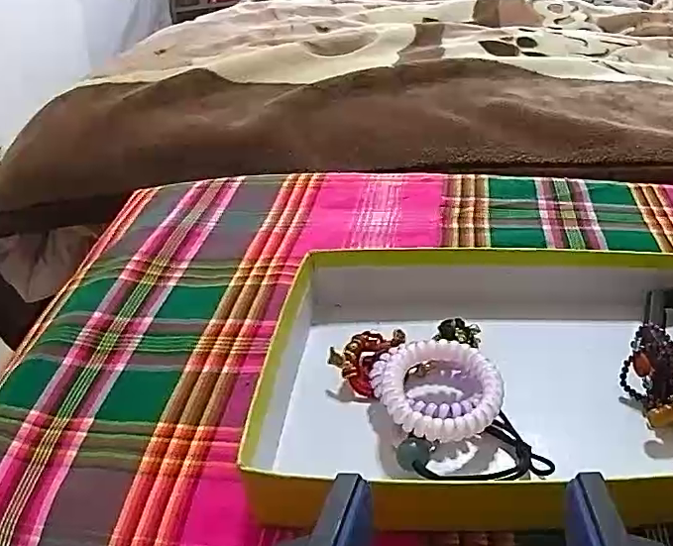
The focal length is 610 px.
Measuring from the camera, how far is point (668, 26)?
3.925ft

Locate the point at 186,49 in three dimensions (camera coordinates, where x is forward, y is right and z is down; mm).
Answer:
(1019, -280, -396)

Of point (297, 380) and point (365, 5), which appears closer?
point (297, 380)

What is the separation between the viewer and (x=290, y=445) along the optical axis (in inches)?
10.02

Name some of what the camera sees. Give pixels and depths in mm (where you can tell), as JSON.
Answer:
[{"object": "plaid-covered table", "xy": [165, 392], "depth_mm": 292}, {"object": "brown blanket", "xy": [482, 95], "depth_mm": 812}, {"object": "shallow yellow-rimmed tray", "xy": [498, 505], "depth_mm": 193}, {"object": "amber bead bracelet", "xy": [665, 387]}, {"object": "pink spiral band", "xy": [442, 397]}]

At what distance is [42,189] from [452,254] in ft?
2.252

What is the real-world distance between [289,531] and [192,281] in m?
0.196

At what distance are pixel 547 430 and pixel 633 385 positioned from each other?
0.175ft

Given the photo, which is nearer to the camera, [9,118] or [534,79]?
[534,79]

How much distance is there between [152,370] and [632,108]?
2.519 ft

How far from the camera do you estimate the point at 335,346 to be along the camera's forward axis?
12.10 inches

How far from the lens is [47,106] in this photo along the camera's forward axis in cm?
87.9

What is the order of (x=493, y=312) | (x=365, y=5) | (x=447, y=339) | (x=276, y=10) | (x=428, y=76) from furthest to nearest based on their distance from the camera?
(x=365, y=5) > (x=276, y=10) > (x=428, y=76) > (x=493, y=312) > (x=447, y=339)

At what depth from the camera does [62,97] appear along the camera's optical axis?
882mm

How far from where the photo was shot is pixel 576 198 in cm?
42.4

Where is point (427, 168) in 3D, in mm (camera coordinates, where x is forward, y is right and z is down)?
(748, 111, -130)

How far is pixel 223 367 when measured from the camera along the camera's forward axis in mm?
304

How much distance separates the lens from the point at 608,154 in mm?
705
